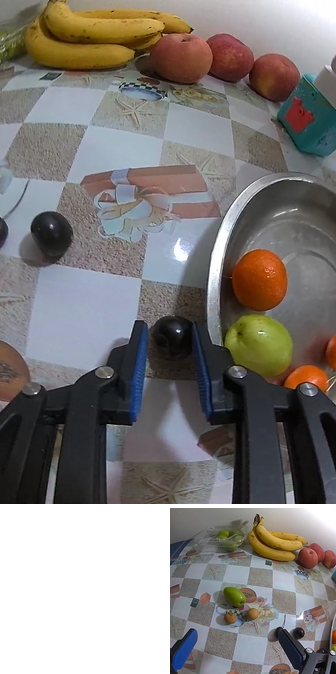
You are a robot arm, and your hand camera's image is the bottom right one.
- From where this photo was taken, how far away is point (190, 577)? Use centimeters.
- 25.3 cm.
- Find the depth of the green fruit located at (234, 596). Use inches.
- 7.9 in.
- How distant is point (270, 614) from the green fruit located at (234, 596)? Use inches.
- 3.6 in.
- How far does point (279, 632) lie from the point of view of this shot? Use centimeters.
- 10.7 cm.
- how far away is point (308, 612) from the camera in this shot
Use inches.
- 8.9 in.
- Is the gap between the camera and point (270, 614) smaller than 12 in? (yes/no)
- Yes.
